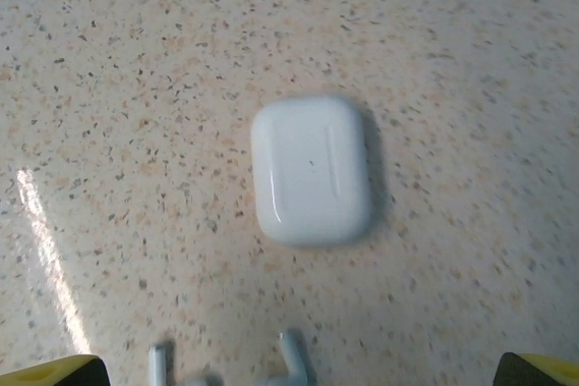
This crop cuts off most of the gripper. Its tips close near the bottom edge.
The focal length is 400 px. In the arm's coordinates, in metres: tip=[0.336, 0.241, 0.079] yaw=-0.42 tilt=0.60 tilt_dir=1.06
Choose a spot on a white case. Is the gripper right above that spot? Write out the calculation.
White case: at (311, 169)
Where the gripper would land: (292, 338)
Gap right in the image: about 0.008 m
Gap up in the image: about 0.063 m
Image right, in the arm's axes = (cos(yaw), sin(yaw)) = (cos(-0.42), sin(-0.42)) = (0.913, -0.408)
Image up, in the arm's axes = (-sin(yaw), cos(yaw)) = (0.408, 0.913)
Move = gap right * image right + gap up * image up = 0.008 * (0.913, -0.408) + 0.063 * (0.408, 0.913) = (0.033, 0.054) m
Target = tip + move = (0.336, 0.241) + (0.033, 0.054) = (0.369, 0.295) m
Distance to move = sqrt(0.033^2 + 0.054^2) = 0.063 m
Lined up (within 0.02 m)? 0.063 >= 0.02, so no
